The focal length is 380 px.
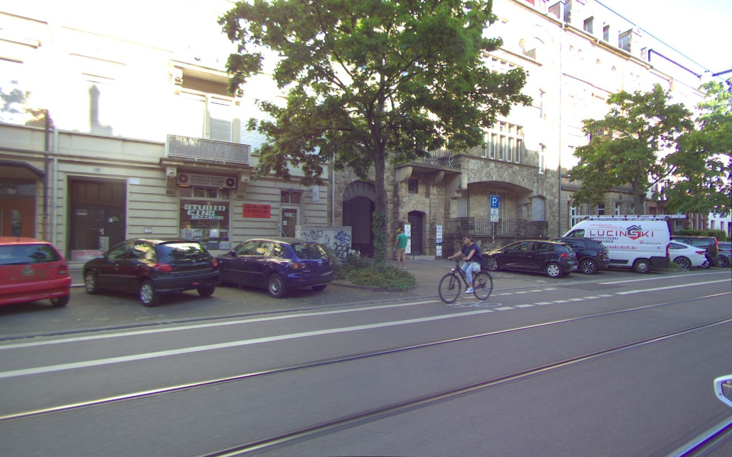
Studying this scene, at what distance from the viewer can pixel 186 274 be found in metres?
8.44

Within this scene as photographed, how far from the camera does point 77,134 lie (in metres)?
13.5

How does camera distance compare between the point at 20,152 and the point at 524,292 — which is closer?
the point at 524,292

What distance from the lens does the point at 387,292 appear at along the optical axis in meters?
10.1

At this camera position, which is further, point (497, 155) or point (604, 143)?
point (497, 155)

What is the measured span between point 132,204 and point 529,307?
1423 cm

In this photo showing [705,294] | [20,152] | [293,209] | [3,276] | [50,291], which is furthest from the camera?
[293,209]

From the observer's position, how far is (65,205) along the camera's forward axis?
14.0 m

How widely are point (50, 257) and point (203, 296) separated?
301 centimetres

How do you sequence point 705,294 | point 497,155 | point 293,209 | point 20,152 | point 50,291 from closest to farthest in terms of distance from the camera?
point 50,291
point 705,294
point 20,152
point 293,209
point 497,155

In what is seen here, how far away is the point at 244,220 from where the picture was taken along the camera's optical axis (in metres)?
16.5

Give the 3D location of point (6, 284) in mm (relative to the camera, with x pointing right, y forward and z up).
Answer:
(-6746, 6984, -948)

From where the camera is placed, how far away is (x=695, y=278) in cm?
1375

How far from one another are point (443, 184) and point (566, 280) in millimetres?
10412

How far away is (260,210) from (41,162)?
25.1 feet

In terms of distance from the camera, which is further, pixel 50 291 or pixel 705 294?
pixel 705 294

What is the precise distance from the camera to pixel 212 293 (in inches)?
370

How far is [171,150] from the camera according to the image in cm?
1402

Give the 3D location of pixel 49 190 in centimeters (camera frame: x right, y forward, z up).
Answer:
(-1111, 1305, 136)

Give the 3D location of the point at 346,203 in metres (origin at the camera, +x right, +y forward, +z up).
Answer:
(-1.46, 25.04, 1.79)

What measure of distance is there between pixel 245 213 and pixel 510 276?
11.2m

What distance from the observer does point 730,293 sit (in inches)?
393

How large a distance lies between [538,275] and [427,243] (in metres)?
7.42
